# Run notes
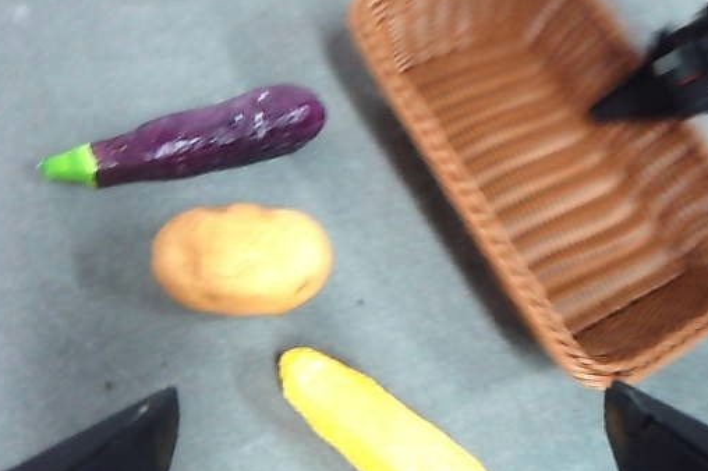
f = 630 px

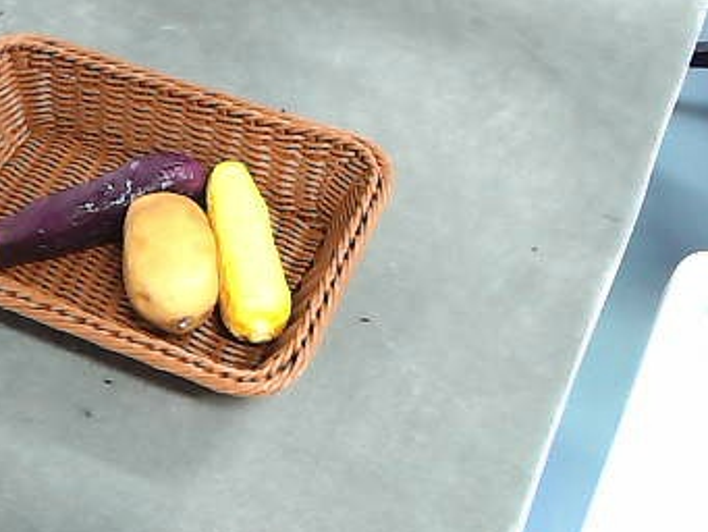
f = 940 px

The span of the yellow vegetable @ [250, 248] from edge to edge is 3.7 cm.
